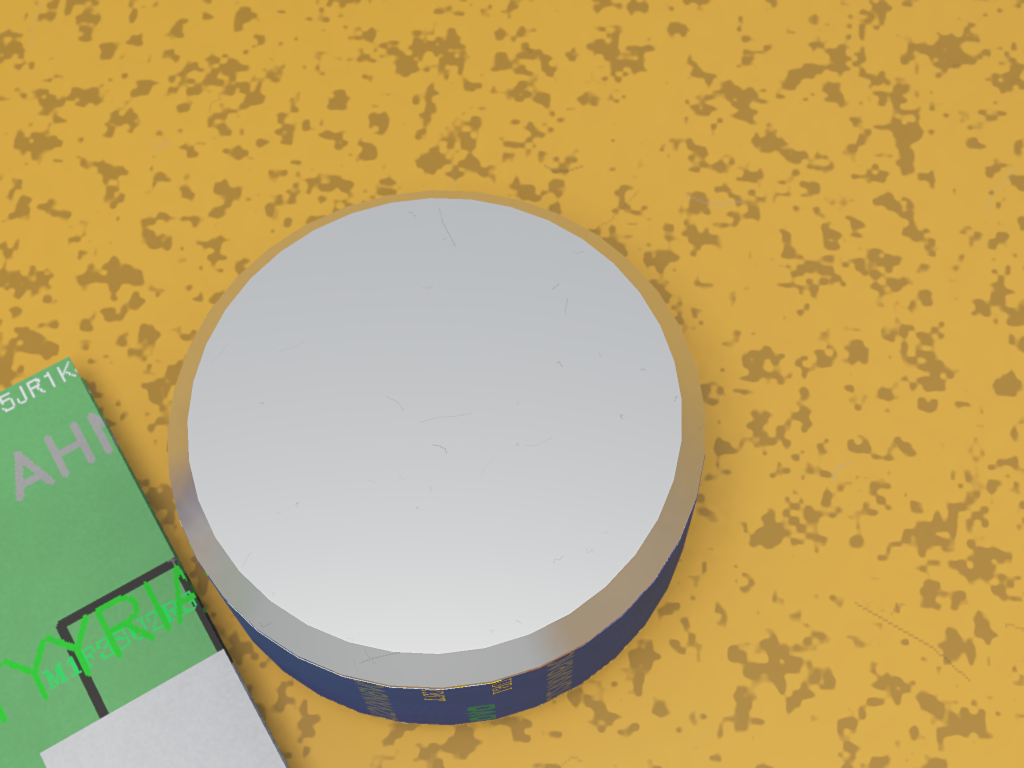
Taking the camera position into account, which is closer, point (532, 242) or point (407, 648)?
point (407, 648)

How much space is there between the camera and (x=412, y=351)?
0.788 ft

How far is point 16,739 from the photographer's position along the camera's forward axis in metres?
0.241

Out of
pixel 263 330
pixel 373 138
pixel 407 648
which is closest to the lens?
pixel 407 648

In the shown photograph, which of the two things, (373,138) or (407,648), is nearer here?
(407,648)

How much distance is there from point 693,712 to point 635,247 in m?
0.088

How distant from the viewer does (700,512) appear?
0.870 ft

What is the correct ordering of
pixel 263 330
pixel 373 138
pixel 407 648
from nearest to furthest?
pixel 407 648 → pixel 263 330 → pixel 373 138

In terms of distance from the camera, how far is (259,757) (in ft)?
0.785

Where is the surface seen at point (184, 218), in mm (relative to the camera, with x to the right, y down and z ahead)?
(-63, -32, 292)

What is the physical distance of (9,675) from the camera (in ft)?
0.805

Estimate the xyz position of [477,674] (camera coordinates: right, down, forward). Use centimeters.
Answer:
(-0.5, 4.2, 22.2)

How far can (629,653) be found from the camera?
25.5 centimetres

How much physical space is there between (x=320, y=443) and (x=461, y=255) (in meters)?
0.039

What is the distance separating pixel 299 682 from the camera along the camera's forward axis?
0.254 metres

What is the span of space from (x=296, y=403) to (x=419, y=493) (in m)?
0.025

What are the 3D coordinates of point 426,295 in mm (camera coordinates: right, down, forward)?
(-14, -14, 244)

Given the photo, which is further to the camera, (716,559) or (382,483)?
(716,559)

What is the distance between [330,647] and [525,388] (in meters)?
0.050

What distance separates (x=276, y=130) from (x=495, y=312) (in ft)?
0.268

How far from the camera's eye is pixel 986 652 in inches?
10.01

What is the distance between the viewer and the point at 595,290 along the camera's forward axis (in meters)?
0.244

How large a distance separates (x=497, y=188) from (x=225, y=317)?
7.1 centimetres
